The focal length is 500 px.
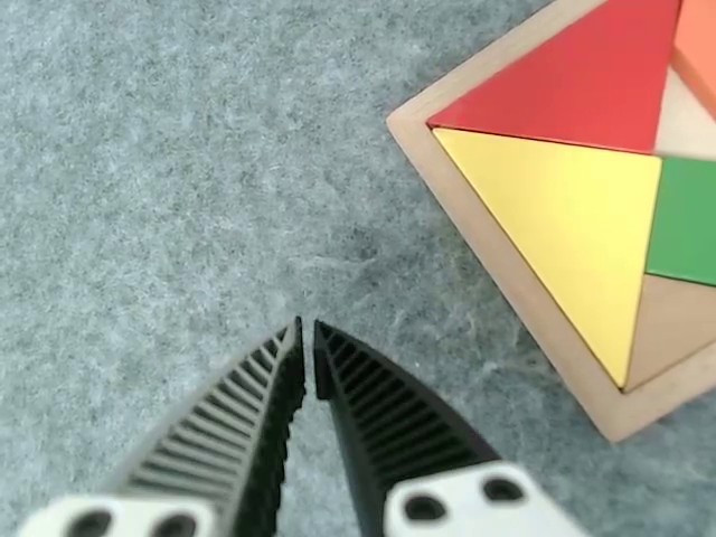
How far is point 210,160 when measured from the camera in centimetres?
19.3

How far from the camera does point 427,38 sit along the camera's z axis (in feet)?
0.602

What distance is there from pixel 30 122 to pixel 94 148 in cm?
3.6

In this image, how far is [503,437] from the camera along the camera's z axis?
155 millimetres

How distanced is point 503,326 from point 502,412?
1.04 inches

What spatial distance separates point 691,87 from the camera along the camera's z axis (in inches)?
6.19

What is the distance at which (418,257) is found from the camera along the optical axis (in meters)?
0.170

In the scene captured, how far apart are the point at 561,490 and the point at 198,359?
4.91 inches

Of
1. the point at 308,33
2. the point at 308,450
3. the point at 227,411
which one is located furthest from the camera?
the point at 308,33

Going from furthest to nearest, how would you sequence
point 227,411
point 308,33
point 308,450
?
1. point 308,33
2. point 308,450
3. point 227,411

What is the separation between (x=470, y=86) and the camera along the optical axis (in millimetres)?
169

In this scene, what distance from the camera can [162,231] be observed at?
0.192 meters

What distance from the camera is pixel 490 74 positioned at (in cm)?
16.8

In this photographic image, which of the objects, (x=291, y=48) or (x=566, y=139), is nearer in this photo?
(x=566, y=139)

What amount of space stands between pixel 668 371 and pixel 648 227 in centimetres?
4.2

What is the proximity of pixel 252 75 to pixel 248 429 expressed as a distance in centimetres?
15.0

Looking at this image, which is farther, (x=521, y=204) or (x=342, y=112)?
(x=342, y=112)

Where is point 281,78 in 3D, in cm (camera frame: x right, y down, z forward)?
(-2.9, -7.3, 19.3)

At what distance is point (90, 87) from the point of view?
0.696 feet

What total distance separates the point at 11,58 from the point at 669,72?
26.3 centimetres

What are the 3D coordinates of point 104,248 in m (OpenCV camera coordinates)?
(-0.098, -0.009, 0.196)

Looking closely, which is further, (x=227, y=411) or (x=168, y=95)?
(x=168, y=95)

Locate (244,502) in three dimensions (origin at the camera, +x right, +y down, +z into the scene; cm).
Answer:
(-1.7, 3.4, 7.5)
